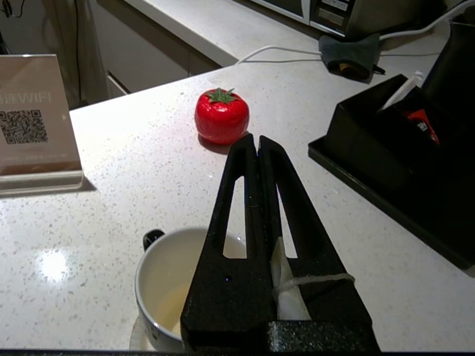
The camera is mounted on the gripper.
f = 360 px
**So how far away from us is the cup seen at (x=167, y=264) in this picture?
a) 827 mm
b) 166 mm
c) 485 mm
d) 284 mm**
d

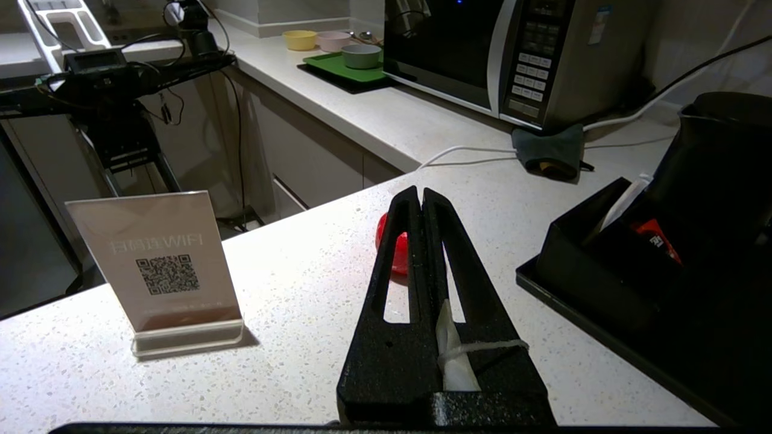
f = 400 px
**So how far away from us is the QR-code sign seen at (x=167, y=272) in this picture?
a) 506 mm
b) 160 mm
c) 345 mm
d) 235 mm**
c

